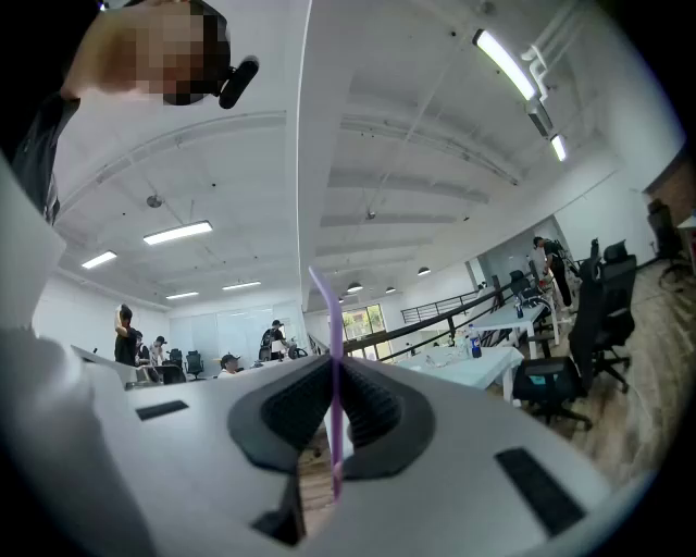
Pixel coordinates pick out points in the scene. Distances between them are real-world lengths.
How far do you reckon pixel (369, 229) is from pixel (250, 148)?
Approximately 349cm.
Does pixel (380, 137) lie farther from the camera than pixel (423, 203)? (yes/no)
No.
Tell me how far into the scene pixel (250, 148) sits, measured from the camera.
Approximately 171cm.
